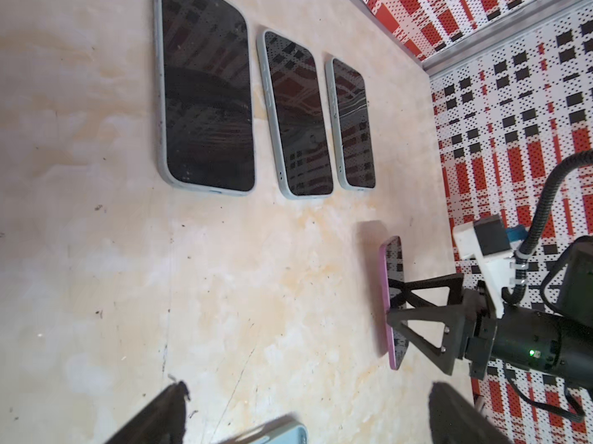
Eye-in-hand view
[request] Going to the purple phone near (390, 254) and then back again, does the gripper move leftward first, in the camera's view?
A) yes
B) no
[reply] B)
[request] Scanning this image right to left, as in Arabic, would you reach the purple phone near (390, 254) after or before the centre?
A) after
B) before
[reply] B)
